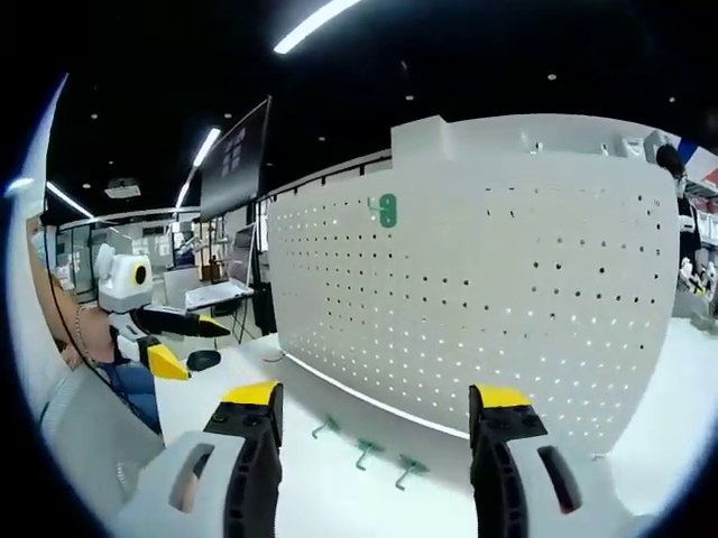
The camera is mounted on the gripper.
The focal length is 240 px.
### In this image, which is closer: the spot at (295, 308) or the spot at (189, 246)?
the spot at (295, 308)

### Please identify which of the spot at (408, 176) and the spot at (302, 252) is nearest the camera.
the spot at (408, 176)

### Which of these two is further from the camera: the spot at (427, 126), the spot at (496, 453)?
the spot at (427, 126)

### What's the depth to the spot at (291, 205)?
17.3 inches

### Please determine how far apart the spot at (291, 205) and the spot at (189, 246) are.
191.9 inches

